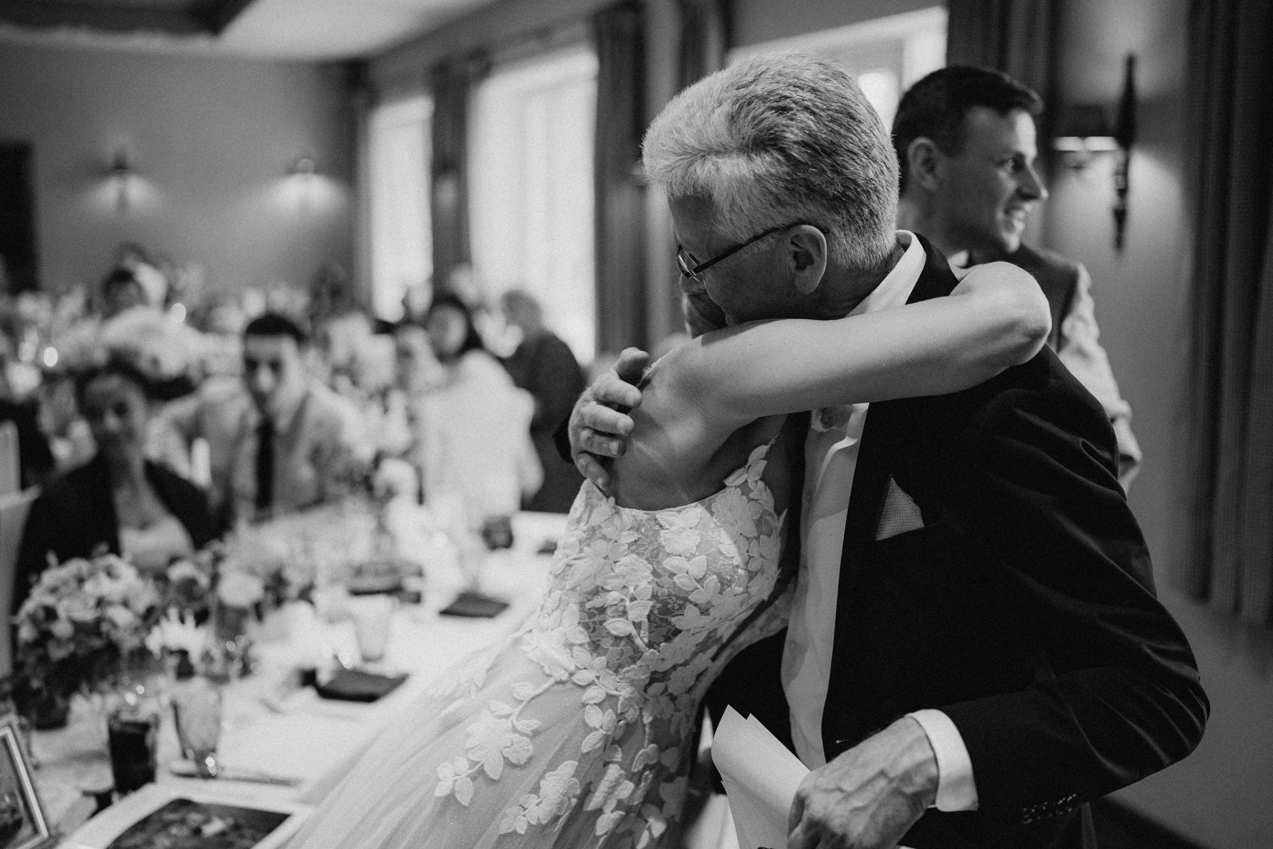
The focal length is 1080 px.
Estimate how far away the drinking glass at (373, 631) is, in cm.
225.0
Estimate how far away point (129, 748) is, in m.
1.74
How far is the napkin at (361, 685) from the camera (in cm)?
212.9
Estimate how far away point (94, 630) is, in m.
1.83
